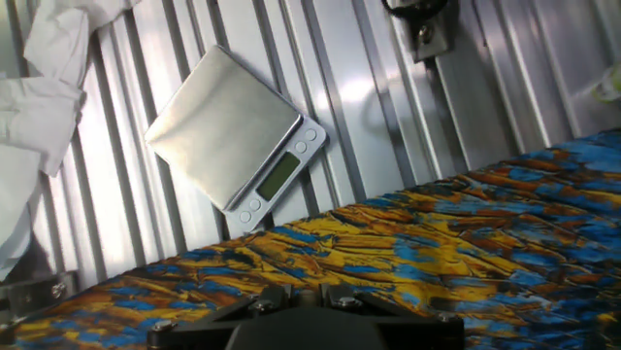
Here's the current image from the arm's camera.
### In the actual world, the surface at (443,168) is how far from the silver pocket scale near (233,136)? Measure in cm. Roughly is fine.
Approx. 17 cm

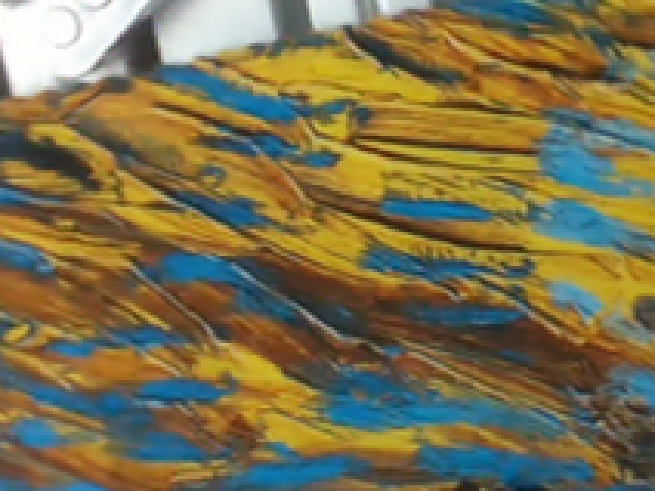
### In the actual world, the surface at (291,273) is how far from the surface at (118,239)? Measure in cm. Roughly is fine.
Approx. 5 cm

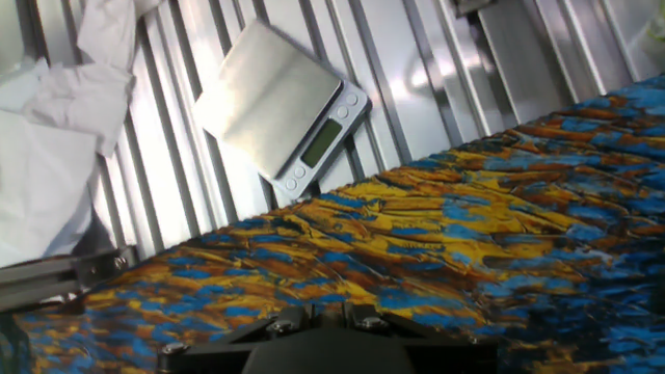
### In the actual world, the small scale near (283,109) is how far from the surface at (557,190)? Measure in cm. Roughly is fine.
Approx. 21 cm

